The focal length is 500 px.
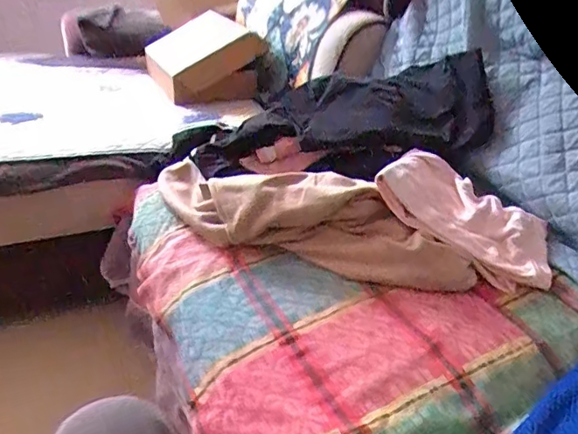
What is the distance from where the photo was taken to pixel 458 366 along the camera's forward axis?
24.66 inches

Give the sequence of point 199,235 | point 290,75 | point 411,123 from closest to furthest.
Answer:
point 199,235
point 411,123
point 290,75

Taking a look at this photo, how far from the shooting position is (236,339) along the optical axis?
0.686 meters

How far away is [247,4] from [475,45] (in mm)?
955

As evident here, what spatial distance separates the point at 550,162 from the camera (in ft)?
2.743

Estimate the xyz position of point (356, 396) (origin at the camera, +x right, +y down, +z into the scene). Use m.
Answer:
(0.080, 0.212, 0.588)

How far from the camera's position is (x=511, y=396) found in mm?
607

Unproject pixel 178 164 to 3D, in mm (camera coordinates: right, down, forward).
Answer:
(-232, -109, 1046)

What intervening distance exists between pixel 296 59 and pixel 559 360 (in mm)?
1047

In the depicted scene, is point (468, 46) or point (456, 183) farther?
point (468, 46)

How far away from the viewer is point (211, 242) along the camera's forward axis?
2.764 feet

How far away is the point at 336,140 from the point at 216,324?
46.1cm

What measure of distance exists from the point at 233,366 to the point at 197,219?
0.299 m

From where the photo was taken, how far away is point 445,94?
3.251 ft

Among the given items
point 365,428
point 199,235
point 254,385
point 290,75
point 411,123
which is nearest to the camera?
point 365,428

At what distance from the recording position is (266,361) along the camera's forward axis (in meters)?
0.638

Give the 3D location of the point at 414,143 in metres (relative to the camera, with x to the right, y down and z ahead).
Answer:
(0.244, -0.143, 0.973)

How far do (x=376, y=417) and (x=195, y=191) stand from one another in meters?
0.550

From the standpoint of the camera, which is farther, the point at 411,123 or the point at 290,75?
the point at 290,75

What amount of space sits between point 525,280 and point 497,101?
369 millimetres

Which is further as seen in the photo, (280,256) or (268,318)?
(280,256)

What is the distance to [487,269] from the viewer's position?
2.480 feet

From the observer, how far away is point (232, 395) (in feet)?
2.049
